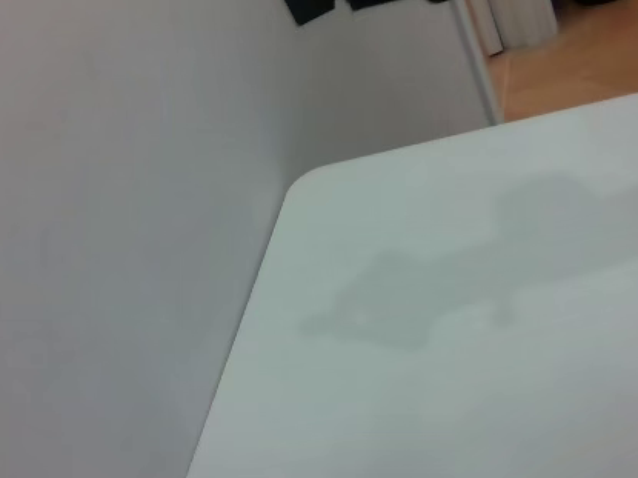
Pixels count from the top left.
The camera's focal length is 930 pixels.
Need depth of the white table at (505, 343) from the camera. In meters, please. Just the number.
0.514
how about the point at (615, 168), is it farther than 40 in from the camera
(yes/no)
no
